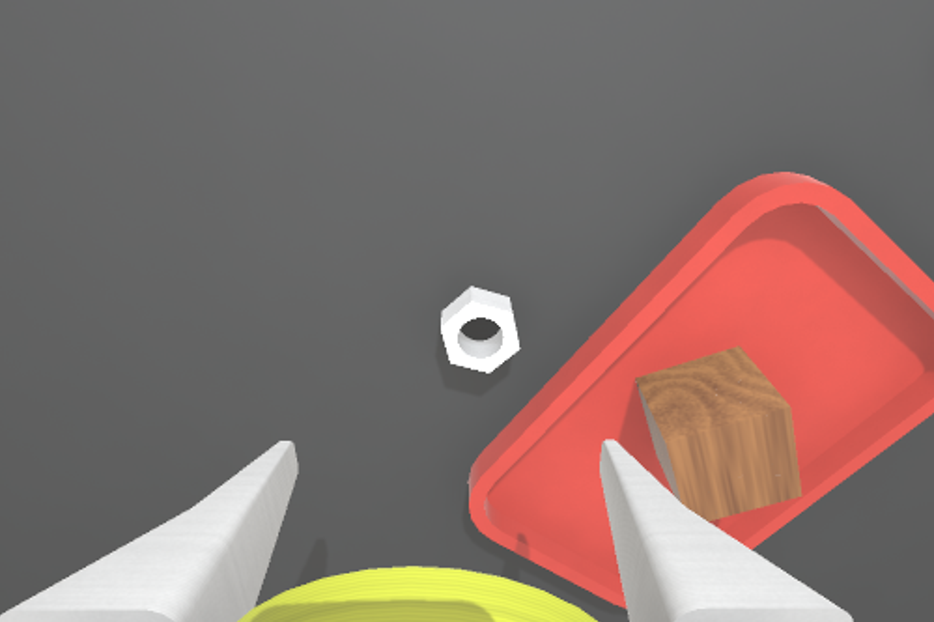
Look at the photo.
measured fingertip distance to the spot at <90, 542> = 21.5 centimetres
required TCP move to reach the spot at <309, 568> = 7.5 centimetres left, 13.0 centimetres down, 7.6 centimetres forward
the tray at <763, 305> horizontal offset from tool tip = 11.2 centimetres right
